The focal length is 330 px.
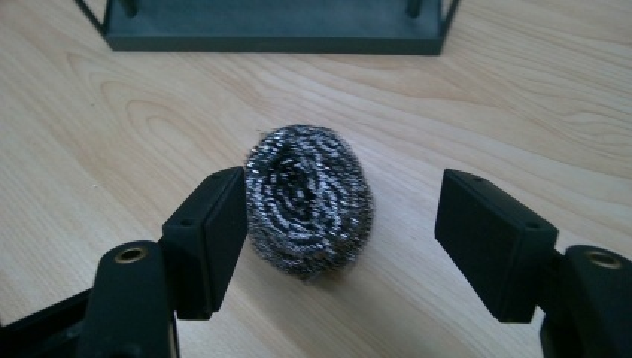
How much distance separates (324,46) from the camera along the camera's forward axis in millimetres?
211

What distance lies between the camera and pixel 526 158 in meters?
0.17

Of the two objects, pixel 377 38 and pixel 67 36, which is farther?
pixel 67 36

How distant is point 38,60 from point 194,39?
0.12m

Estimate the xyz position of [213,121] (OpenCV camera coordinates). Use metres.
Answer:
(-0.062, -0.035, 0.198)

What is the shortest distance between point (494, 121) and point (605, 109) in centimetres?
6.3

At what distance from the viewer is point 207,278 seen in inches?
2.69

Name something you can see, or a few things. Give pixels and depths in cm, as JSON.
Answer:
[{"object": "scourer", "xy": [310, 197], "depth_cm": 13.1}]

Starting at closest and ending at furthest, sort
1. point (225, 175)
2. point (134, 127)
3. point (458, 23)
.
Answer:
point (225, 175) → point (134, 127) → point (458, 23)

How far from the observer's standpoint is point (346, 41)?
0.21m

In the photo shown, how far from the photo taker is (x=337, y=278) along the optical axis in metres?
0.15

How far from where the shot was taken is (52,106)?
0.21m

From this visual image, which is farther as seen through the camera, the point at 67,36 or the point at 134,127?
the point at 67,36

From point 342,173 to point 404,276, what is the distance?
59 mm

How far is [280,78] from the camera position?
0.21m

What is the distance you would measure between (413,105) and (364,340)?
0.13 meters

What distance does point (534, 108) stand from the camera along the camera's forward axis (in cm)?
18.5

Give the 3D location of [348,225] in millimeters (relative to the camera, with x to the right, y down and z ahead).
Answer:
(13, 18, 126)
